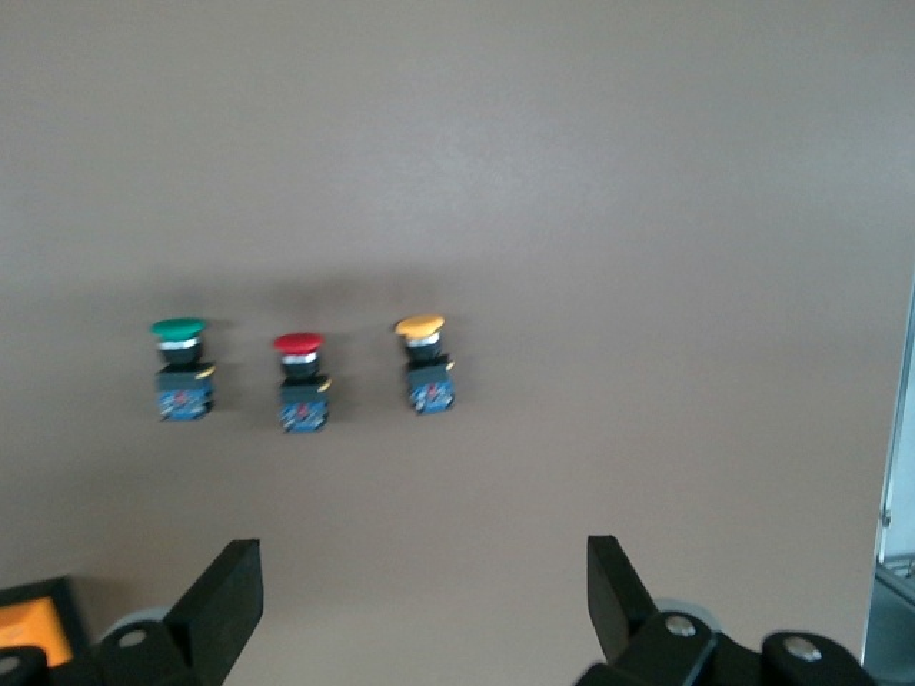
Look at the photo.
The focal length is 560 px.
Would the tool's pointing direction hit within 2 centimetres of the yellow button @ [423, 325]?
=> No.
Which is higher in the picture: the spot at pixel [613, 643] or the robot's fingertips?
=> The robot's fingertips are higher in the picture.
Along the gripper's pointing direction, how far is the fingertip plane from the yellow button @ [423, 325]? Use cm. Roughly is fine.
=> Still 30 centimetres.
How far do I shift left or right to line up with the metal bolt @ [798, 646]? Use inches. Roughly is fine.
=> About 3 inches right.
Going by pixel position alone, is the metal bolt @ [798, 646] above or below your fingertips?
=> In the frame, the metal bolt @ [798, 646] is below the fingertips.
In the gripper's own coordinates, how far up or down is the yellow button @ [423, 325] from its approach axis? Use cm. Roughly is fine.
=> The gripper should go 4 centimetres up.
